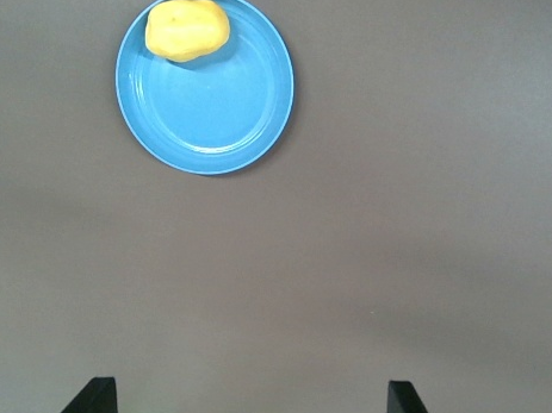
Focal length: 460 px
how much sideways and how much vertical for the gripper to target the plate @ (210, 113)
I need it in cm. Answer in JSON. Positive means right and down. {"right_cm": -7.5, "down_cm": -14.3}
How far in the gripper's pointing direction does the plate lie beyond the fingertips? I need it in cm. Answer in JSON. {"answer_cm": 39.4}
